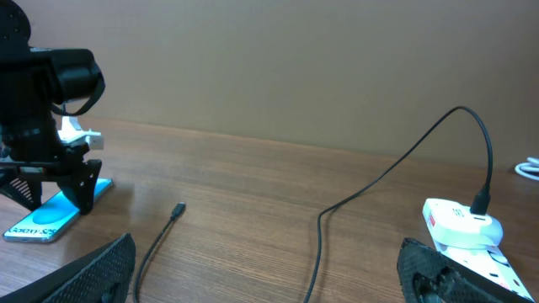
more distant of the white adapter near (461, 230) / the phone near (47, 221) ... The phone.
width (the white adapter near (461, 230)) ... 5.2 centimetres.
the white adapter near (461, 230) / the phone near (47, 221) distance ... 52.2 centimetres.
